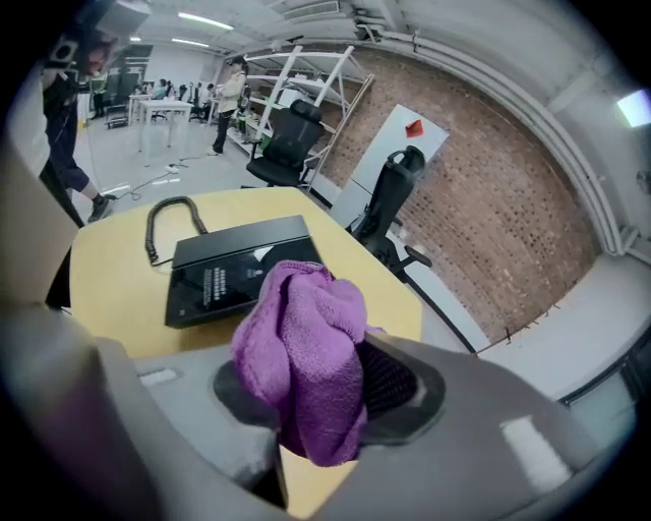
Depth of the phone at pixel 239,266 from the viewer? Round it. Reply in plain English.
Looking through the camera, the phone at pixel 239,266 is about 16 cm away.
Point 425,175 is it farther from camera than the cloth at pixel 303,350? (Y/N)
Y
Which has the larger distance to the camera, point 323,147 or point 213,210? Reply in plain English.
Between point 213,210 and point 323,147, the one that lies farther from the camera is point 323,147.
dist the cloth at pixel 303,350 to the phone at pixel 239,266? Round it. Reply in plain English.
The distance separating the cloth at pixel 303,350 and the phone at pixel 239,266 is roughly 13 cm.
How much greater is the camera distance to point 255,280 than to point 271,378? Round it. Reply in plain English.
Depth-wise, point 255,280 exceeds point 271,378 by 9 cm.
